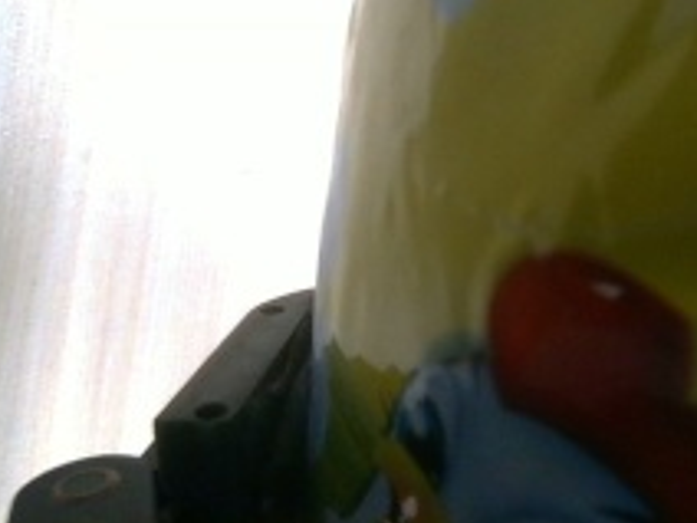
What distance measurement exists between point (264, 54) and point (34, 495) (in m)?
0.159

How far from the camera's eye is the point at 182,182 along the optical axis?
0.198 meters

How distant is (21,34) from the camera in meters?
0.151

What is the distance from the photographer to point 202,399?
85mm

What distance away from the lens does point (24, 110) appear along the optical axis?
0.155 meters

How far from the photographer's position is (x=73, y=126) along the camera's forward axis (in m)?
0.166

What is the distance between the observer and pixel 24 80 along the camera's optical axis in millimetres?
154

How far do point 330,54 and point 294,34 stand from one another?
2.0cm

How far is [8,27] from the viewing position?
14.9cm

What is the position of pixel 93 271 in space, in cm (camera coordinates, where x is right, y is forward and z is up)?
(-5.8, 18.0, -0.3)

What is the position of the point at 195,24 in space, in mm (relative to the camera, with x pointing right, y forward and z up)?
(-36, 189, 58)

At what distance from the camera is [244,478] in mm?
81

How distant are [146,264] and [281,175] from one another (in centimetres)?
5.9

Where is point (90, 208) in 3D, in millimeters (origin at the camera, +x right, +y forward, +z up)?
(-57, 175, 12)

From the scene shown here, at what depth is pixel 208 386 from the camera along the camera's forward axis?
88 millimetres
